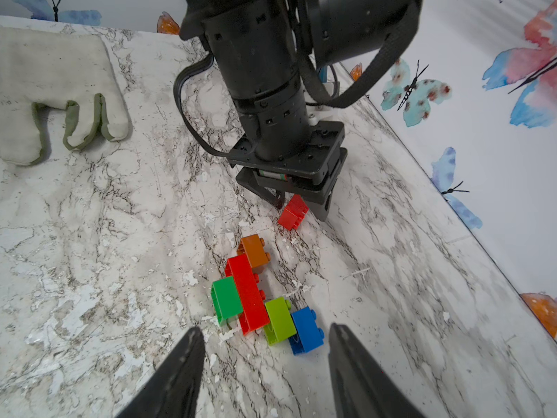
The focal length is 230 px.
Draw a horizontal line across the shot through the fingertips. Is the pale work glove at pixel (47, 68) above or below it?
Above
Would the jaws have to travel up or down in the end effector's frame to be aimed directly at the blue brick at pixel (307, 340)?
Down
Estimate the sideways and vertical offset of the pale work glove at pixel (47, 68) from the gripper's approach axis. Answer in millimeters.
Left by 304 millimeters; up by 104 millimeters
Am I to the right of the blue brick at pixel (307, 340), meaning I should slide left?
No
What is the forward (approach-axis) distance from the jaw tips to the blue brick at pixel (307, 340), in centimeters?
7.2 centimeters
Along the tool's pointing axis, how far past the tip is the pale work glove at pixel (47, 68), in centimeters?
30.9 centimeters
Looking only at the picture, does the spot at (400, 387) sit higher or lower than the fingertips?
Lower
